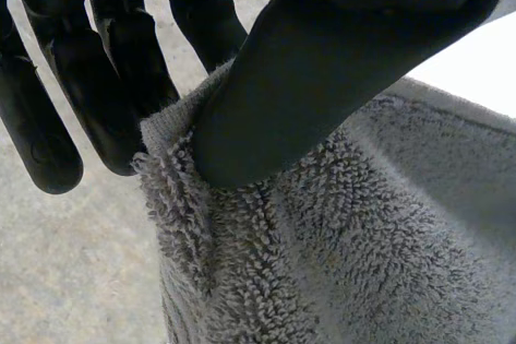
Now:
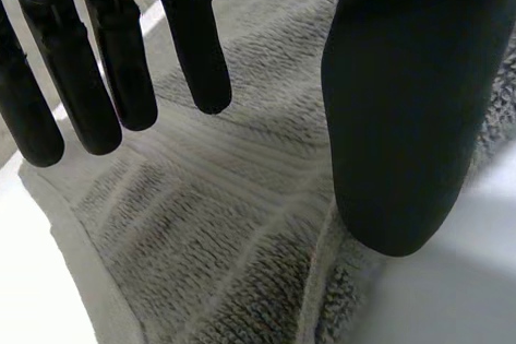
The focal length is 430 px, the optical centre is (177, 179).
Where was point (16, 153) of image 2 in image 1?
out of view
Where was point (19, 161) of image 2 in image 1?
out of view
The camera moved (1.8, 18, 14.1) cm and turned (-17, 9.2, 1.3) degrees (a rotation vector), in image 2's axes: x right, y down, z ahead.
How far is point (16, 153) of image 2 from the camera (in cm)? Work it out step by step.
In image 1: out of view, so can't triangulate
Estimated depth ≈ 57.5 cm
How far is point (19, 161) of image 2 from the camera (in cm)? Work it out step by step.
In image 1: out of view, so can't triangulate
Estimated depth ≈ 54.8 cm
